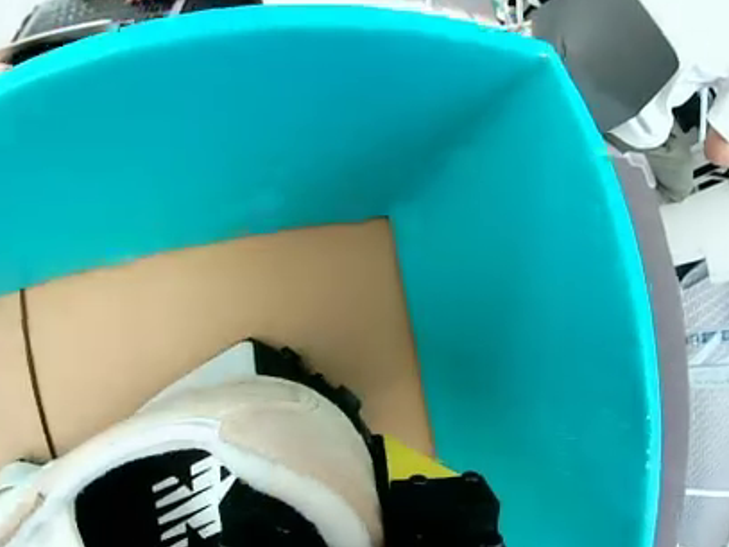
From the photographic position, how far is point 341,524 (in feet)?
0.220

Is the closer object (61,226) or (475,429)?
(61,226)

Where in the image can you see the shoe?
(265, 434)

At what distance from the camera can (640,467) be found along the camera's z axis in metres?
0.069

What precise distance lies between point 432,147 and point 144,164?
0.097m

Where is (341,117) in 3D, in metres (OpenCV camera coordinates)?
(-0.006, -0.044, 0.099)

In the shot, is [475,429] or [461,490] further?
[475,429]

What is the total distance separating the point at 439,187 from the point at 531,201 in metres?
0.052

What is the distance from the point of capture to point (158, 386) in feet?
0.514

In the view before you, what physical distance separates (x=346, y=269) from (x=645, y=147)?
938mm

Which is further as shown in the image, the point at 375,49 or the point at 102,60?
the point at 375,49

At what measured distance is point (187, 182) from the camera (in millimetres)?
112

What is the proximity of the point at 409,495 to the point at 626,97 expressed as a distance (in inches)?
32.88

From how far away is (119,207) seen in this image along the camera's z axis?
0.111 meters

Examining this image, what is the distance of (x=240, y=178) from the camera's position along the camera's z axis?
121 millimetres

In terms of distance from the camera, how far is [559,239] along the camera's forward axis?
9.3 cm

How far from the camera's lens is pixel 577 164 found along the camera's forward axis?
0.082 m

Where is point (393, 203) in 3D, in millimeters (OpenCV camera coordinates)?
(14, -35, 185)
